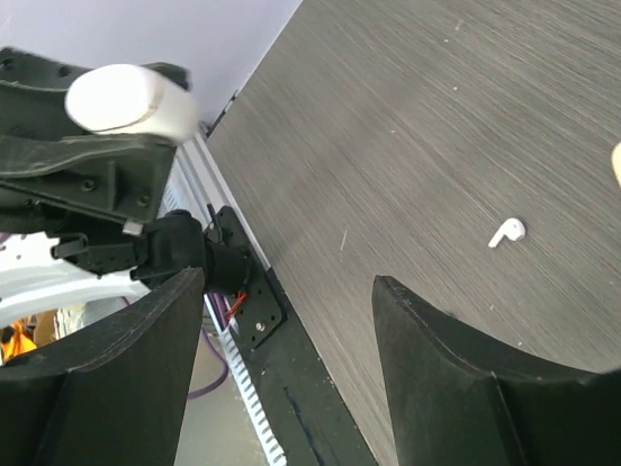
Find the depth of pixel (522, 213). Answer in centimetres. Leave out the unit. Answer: 36.6
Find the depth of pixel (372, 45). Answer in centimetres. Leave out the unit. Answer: 50.4
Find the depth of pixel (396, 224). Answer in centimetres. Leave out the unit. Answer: 44.1
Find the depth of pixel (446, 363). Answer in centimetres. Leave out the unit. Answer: 7.9
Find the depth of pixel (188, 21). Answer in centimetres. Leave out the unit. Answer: 62.2
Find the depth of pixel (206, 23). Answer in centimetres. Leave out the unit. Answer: 63.5
